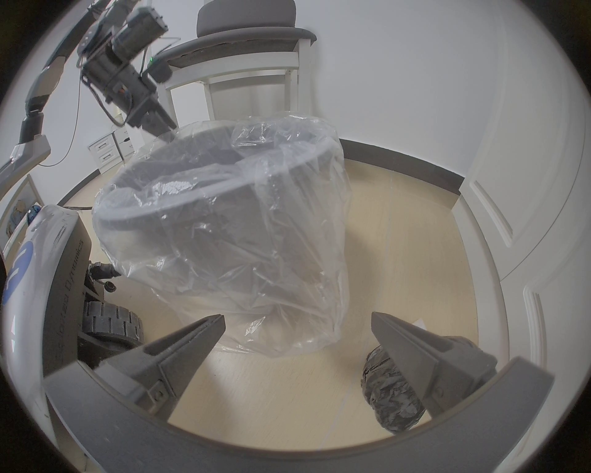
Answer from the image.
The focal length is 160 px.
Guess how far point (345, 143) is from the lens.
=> 693 mm
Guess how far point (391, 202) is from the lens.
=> 477 mm
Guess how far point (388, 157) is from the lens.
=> 636 mm
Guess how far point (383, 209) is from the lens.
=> 448 mm
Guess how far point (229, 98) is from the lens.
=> 578 mm
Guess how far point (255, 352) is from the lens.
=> 205 mm
